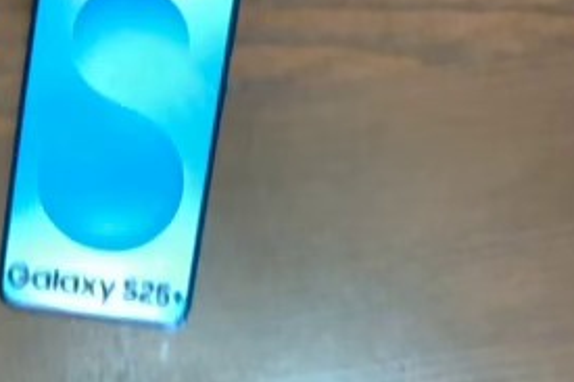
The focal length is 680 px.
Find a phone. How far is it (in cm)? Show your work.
Location: (134, 19)
Edges: (22, 96), (218, 125)
Size in pixels = √((218 - 22)² + (125 - 96)²) = 198 px
Real size ≈ 7.4 cm
Distance from the camera = focal length · real size / size in pixels = 680 · 7.4 / 198 = 25.4 cm
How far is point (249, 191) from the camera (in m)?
0.276
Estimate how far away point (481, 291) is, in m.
0.295
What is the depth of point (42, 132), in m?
0.253
